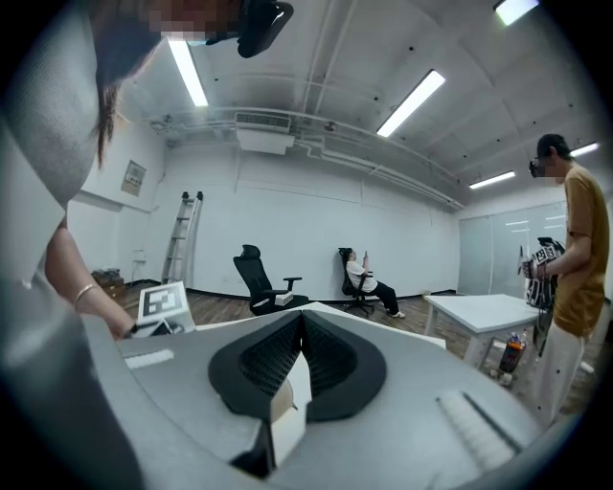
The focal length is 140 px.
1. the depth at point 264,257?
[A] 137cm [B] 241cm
[B] 241cm
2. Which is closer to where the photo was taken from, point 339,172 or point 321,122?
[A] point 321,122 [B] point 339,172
[A] point 321,122
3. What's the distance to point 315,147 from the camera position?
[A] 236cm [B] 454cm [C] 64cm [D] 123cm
[A] 236cm
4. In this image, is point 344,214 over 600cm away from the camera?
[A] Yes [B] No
[B] No
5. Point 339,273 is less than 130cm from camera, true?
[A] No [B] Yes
[A] No
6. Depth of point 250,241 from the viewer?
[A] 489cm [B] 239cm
[B] 239cm
